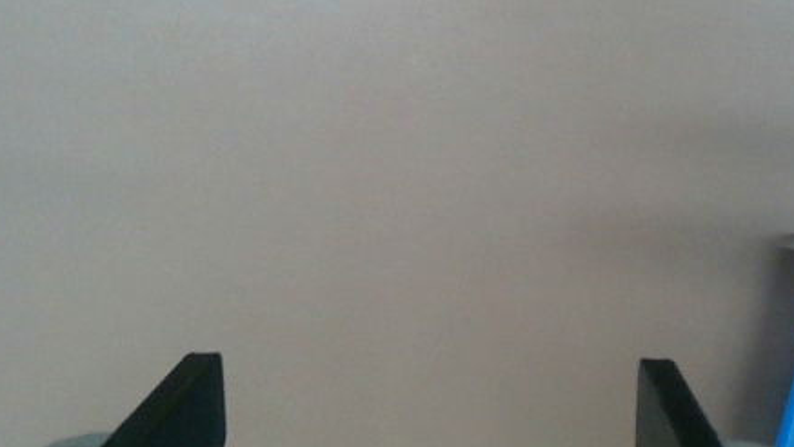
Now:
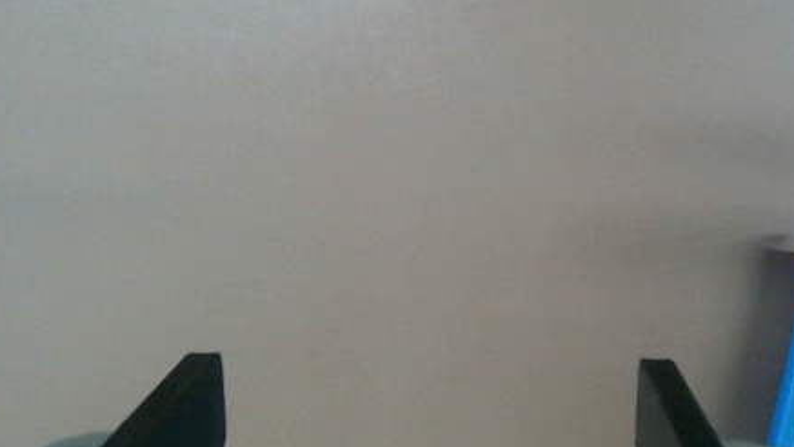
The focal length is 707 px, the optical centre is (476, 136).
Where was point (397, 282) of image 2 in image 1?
[410, 271]
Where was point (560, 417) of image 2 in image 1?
[570, 410]
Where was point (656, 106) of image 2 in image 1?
[676, 102]
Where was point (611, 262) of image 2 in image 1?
[626, 257]
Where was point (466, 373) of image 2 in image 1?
[476, 364]
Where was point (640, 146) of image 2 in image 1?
[659, 141]
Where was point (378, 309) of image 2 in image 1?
[391, 298]
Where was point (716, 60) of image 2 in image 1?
[738, 58]
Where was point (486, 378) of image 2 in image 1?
[496, 370]
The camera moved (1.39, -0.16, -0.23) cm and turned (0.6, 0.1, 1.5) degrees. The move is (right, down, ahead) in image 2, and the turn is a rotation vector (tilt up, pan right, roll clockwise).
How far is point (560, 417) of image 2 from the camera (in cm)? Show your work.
Same point in image 1: (570, 410)
Lens distortion: small
Without the rotation = (570, 410) rotated by (-0.6, -0.1, -1.5) degrees = (576, 416)
Parallax in x = 576 − 560 = 16 px
Pixels from centre = 576 − 476 = 100 px
Depth = (focal length × move right − pixels from centre × move ahead) / parallax = (707 × 1.39 − 100 × (-0.23)) / 16 = (982.73 − (-23)) / 16 = 1005.73 / 16 = 62.9 cm
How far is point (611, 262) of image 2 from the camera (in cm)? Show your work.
Same point in image 1: (626, 257)
Lens distortion: small
Without the rotation = (626, 257) rotated by (-0.6, -0.1, -1.5) degrees = (628, 261)
Parallax in x = 628 − 611 = 17 px
Pixels from centre = 628 − 476 = 152 px
Depth = (focal length × move right − pixels from centre × move ahead) / parallax = (707 × 1.39 − 152 × (-0.23)) / 17 = (982.73 − (-34.96)) / 17 = 1017.69 / 17 = 59.9 cm
